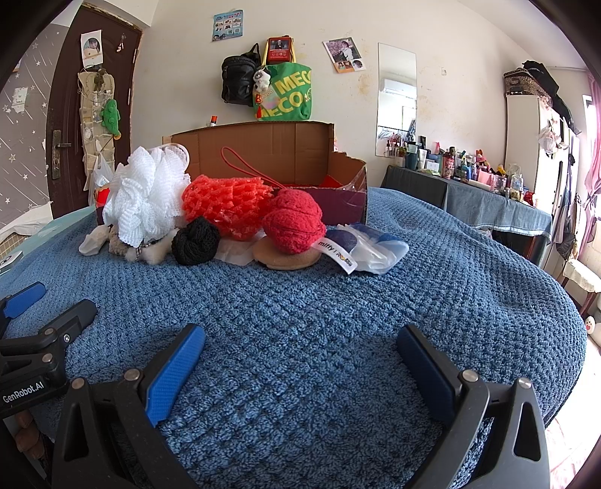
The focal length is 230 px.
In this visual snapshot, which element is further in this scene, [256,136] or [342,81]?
[342,81]

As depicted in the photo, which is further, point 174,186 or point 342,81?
point 342,81

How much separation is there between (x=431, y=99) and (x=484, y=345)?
1805 mm

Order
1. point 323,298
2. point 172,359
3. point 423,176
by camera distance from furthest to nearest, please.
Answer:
point 423,176
point 323,298
point 172,359

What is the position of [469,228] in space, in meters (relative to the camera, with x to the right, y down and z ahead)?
(0.262, -0.051, 0.286)

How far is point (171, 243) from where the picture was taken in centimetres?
18.1

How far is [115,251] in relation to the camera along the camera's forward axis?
0.592 feet

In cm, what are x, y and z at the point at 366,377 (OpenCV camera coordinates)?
(2.7, 4.8, 8.4)

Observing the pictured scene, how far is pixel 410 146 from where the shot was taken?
1.206 meters

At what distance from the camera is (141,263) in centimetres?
16.6

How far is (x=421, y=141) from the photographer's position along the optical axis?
1291 millimetres

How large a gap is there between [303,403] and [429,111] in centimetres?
182.4

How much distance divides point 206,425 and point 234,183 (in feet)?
0.557

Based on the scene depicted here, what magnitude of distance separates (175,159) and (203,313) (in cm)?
14.8

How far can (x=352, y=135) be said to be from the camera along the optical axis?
128.8 centimetres

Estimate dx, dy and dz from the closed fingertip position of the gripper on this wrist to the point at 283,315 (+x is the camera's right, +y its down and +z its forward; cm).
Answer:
(-1.1, -0.8, -1.0)

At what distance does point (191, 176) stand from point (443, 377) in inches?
20.99

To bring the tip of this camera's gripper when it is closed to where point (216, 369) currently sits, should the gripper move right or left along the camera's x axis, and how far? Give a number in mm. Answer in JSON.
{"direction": "left", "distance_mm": 37}

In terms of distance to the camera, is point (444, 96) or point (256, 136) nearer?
point (256, 136)

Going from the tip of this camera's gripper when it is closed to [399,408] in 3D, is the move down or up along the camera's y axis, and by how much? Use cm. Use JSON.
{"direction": "down", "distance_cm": 1.9}

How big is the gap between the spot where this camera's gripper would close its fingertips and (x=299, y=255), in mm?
55

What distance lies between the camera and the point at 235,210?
0.177 metres

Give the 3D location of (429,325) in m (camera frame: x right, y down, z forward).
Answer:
(0.071, 0.035, 0.111)

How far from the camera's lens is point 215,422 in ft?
0.205

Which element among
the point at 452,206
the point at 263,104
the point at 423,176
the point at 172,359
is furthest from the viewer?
the point at 263,104

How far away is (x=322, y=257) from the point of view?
18.1 cm

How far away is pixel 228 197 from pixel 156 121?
161.9 cm
